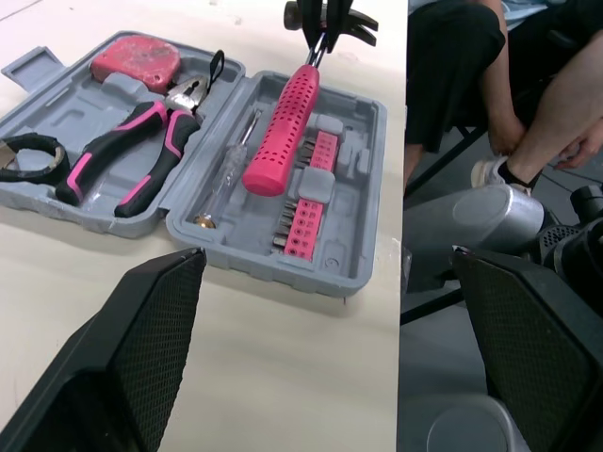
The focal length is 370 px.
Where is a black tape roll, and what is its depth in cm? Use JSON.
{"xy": [24, 155], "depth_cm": 22.8}
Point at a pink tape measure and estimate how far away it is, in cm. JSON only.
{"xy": [142, 58], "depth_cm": 30.4}
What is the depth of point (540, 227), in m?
0.363
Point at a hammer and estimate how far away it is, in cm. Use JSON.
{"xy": [284, 123], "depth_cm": 20.8}
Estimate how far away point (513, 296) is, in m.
0.074
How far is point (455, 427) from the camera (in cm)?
25.6
